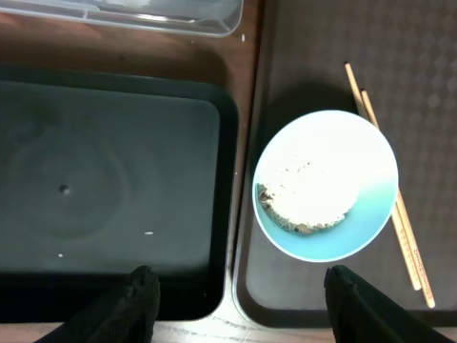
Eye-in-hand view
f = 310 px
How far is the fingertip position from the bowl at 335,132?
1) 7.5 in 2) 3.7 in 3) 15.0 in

1) 7.5 in

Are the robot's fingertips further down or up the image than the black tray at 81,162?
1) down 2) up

1) down

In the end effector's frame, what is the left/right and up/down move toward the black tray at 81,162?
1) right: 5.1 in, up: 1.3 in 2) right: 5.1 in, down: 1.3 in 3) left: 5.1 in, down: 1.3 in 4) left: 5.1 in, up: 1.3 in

3) left: 5.1 in, down: 1.3 in

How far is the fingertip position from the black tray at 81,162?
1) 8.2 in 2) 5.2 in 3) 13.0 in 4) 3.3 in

1) 8.2 in

